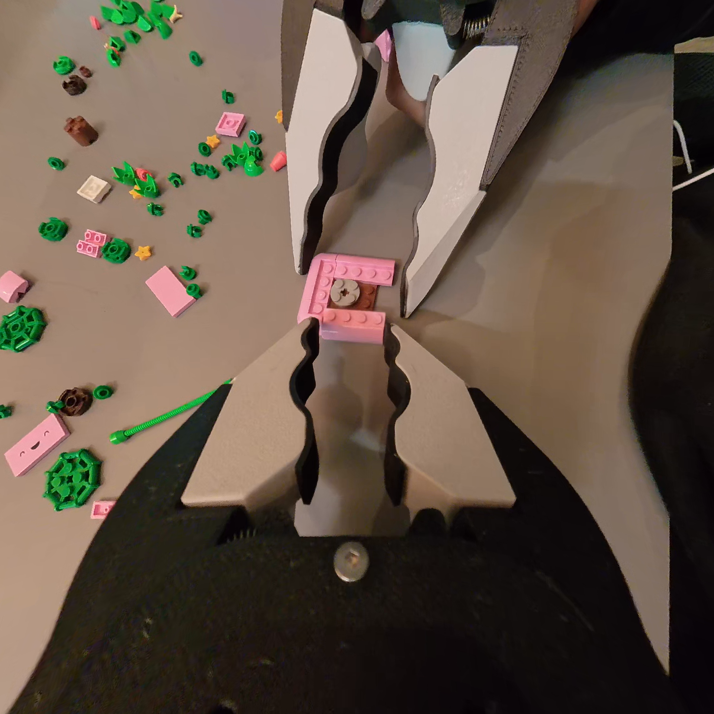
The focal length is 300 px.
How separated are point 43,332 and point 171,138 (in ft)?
0.51

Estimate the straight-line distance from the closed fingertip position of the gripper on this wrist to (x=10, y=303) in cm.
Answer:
22.1

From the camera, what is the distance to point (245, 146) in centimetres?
19.4

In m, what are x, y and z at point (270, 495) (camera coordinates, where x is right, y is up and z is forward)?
(-0.019, -0.030, 0.065)

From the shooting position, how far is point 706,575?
0.361ft

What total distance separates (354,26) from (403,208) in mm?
79

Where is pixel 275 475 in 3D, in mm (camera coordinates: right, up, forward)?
(-18, -27, 68)

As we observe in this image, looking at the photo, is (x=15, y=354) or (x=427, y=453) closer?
(x=427, y=453)

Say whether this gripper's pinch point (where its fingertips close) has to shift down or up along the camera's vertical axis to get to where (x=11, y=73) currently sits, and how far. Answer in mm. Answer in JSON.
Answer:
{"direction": "up", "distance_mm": 227}

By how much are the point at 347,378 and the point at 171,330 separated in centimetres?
10.8

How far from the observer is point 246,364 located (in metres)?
0.16

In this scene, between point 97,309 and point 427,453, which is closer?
point 427,453

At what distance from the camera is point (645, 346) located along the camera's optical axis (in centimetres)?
13.9

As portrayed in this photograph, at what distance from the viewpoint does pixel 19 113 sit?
0.24 meters

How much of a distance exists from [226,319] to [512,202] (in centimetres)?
17.7

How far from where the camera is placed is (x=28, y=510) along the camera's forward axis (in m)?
0.15

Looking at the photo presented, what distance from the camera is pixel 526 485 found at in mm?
66

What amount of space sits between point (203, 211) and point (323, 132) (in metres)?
0.10

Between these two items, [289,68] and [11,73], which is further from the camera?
[11,73]

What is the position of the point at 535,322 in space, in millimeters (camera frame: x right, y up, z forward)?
(91, 17, 152)

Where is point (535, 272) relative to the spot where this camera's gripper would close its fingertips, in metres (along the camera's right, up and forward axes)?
(0.095, 0.031, 0.007)

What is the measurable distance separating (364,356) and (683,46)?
31.7 centimetres

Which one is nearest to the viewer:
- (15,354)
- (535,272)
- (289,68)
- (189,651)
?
(189,651)

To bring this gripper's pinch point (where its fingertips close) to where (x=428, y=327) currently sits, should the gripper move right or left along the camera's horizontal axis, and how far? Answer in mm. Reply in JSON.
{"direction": "right", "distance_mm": 38}

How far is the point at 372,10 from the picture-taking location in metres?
0.10

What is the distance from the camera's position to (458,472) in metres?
0.07

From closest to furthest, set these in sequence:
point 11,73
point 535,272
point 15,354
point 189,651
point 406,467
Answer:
point 189,651 < point 406,467 < point 535,272 < point 15,354 < point 11,73
